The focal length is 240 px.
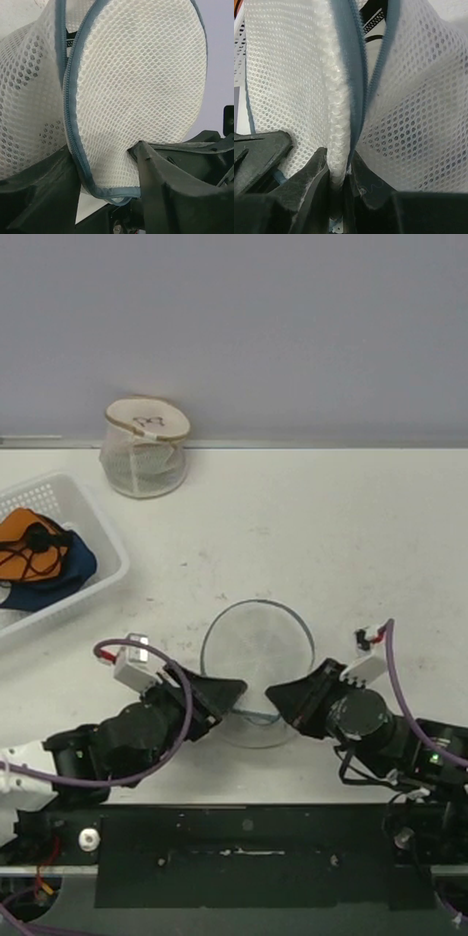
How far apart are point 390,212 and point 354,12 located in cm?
8.5

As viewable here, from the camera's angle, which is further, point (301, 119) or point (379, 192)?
point (301, 119)

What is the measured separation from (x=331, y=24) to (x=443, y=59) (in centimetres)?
7.5

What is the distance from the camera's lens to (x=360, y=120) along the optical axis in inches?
4.25

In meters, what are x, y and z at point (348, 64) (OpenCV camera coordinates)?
(-0.001, -0.021, 0.100)

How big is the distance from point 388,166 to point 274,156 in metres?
0.079

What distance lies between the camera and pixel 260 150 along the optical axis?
173 millimetres

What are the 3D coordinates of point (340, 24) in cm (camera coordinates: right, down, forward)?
(-0.4, -3.7, 9.8)

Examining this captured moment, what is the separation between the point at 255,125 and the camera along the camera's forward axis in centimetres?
18.8

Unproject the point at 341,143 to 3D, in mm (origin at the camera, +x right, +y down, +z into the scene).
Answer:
(-4, 12, 105)

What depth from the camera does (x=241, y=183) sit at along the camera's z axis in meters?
0.176

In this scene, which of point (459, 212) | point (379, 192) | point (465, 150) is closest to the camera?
point (459, 212)

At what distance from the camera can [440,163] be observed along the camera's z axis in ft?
0.518

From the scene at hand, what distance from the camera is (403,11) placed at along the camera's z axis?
12.4 cm

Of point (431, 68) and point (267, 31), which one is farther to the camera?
point (267, 31)

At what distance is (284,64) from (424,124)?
0.100 metres

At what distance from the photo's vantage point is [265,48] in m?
0.172

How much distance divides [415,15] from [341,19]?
0.051 m

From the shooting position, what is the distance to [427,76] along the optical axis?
140mm

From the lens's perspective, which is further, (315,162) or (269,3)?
(269,3)

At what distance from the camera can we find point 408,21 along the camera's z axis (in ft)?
0.415

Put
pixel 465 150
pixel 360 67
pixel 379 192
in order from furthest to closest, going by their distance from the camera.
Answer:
pixel 465 150 > pixel 360 67 > pixel 379 192
